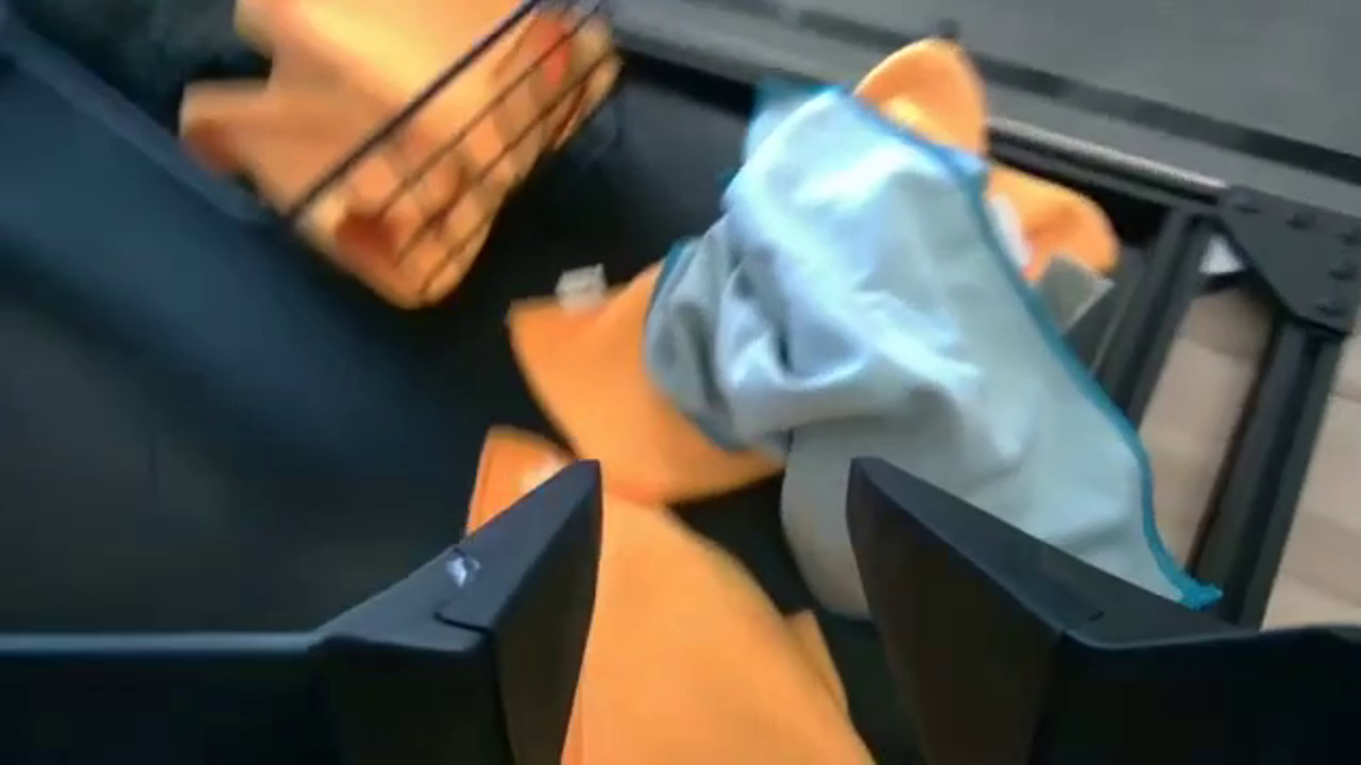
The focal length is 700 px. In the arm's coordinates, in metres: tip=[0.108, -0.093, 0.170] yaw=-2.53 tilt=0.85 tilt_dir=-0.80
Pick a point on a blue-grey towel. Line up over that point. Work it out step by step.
Blue-grey towel: at (936, 319)
Going straight down, the gripper lands at: (784, 628)
Offset right in the picture ≈ 0.063 m
Offset up in the picture ≈ 0.104 m
Picture right, in the arm's axes = (cos(yaw), sin(yaw)) = (cos(-2.53), sin(-2.53)) = (-0.819, -0.574)
Picture up, in the arm's axes = (-sin(yaw), cos(yaw)) = (0.574, -0.819)
Move = offset right * picture right + offset up * picture up = 0.063 * (-0.819, -0.574) + 0.104 * (0.574, -0.819) = (0.008, -0.121) m
Target = tip + move = (0.108, -0.093) + (0.008, -0.121) = (0.116, -0.214) m
Distance to move = sqrt(0.008^2 + (-0.121)^2) = 0.121 m
Lined up already (within 0.02 m)? 0.121 >= 0.02, so no
